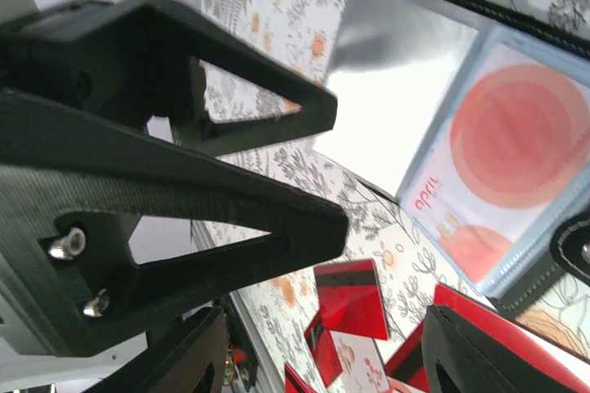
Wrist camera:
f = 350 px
> Down or up in the picture: which way must the red card at pixel x=352, y=314 go to end up at the card holder at pixel x=553, y=102? Format: JSON
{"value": "up"}
> which direction does the card holder at pixel x=553, y=102 need to be dragged to reach the red card at pixel x=352, y=314, right or left? Format: JSON
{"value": "left"}
> If the card holder at pixel x=553, y=102 stays put, does the red card at pixel x=352, y=314 need a nudge closer to the camera or farther from the camera to meet it? Format: JSON
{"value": "closer"}
